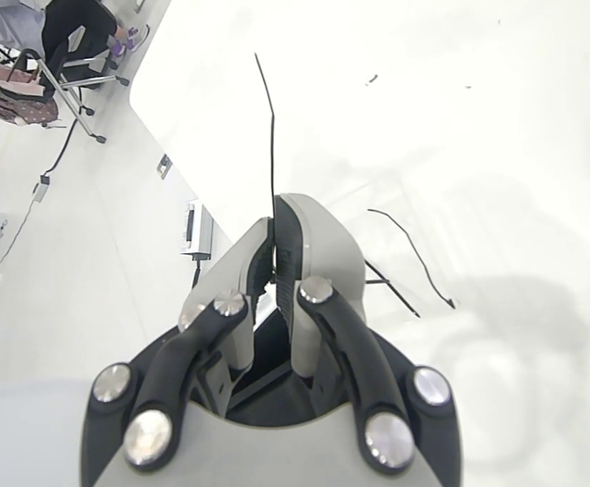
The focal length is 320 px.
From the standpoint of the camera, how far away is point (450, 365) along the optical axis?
0.216m

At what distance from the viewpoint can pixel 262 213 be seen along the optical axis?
1.064 feet

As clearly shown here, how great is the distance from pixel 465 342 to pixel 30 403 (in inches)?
14.79

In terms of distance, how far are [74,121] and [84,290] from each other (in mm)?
1721

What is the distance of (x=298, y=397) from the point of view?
675mm

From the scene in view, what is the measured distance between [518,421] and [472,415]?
0.022 m

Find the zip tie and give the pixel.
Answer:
(273, 146)

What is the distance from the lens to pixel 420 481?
0.061m

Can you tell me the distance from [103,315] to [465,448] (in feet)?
6.988

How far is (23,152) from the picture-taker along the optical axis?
3554 millimetres

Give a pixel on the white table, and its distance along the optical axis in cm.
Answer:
[432, 2], 24.4 cm

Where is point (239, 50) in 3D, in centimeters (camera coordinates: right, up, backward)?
(-7.3, 25.1, -38.3)

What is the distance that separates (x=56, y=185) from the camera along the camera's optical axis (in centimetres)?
277.3

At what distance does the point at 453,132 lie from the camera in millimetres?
228

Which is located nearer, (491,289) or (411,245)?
(491,289)

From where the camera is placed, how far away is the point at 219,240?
1.368m

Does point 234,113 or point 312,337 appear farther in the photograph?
point 234,113

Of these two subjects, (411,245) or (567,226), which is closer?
(567,226)

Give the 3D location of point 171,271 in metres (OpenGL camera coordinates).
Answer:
(-0.612, -0.128, -1.541)
